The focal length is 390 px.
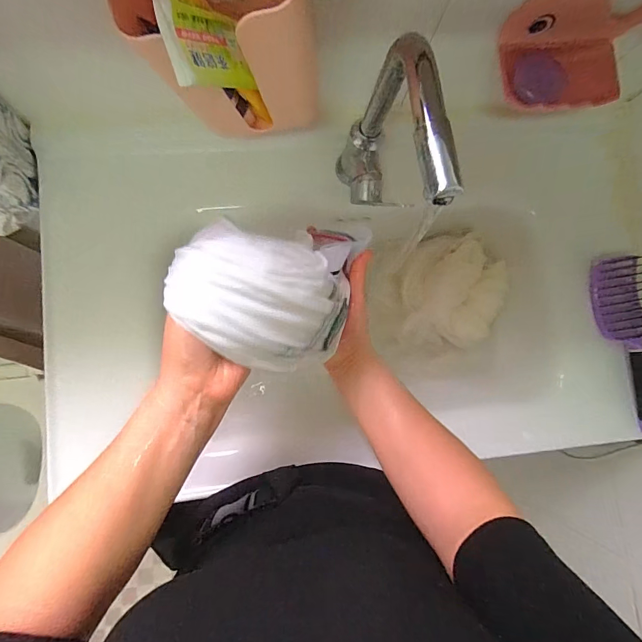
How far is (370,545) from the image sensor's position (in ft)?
1.171

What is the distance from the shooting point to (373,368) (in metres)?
0.416

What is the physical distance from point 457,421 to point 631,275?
31.3 cm

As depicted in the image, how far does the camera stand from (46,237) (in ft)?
1.592

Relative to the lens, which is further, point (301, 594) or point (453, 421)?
point (453, 421)

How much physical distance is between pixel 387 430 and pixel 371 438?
0.063ft

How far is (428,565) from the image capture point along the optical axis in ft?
1.114

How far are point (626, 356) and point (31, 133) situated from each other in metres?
0.827

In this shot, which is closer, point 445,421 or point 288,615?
point 288,615

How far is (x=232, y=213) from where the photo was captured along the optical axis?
57.3 centimetres

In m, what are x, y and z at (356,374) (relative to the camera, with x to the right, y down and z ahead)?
(0.038, 0.058, 0.422)

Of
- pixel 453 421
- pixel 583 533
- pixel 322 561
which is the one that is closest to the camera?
pixel 322 561

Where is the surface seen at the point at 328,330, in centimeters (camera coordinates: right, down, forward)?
(0.7, 0.8, 33.7)

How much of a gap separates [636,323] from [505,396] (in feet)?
0.647

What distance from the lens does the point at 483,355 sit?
604mm

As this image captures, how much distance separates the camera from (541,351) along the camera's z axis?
1.872 feet

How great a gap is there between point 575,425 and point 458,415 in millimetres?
155

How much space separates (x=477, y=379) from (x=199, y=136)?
53.0 centimetres

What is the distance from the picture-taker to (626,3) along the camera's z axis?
395mm

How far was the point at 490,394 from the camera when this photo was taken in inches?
23.42

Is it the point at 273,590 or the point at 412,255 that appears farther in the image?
the point at 412,255

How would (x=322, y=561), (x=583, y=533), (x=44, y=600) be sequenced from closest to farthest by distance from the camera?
1. (x=44, y=600)
2. (x=322, y=561)
3. (x=583, y=533)

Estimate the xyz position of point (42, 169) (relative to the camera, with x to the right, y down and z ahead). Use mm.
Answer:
(-353, -192, 495)
